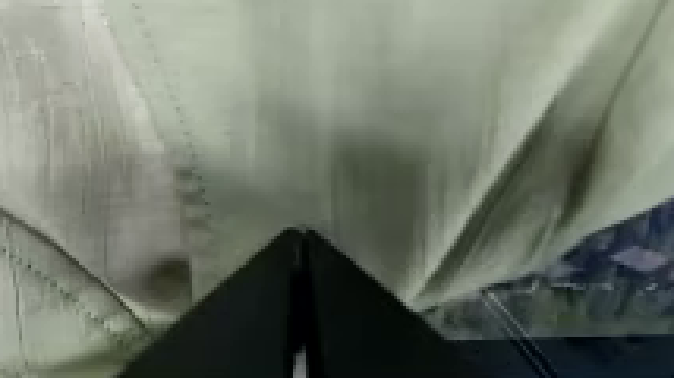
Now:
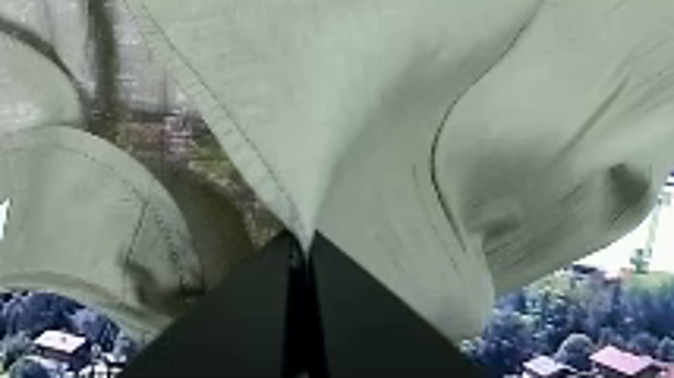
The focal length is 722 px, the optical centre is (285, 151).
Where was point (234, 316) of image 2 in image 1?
on the gripper
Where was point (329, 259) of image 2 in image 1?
on the gripper
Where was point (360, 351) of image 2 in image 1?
on the gripper
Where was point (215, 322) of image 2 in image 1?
on the gripper
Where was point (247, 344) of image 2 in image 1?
on the gripper
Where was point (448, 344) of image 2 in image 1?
on the gripper
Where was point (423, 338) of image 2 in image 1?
on the gripper
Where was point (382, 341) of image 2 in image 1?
on the gripper
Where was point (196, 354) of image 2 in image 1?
on the gripper
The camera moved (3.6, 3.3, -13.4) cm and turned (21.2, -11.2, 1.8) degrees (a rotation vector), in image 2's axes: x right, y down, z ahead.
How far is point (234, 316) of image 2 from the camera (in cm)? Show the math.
Match in image 1: it moves with the camera, so can't triangulate
Depth ≈ 14.3 cm
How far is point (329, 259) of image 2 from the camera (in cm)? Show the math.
Match in image 1: it moves with the camera, so can't triangulate
Depth ≈ 17.6 cm
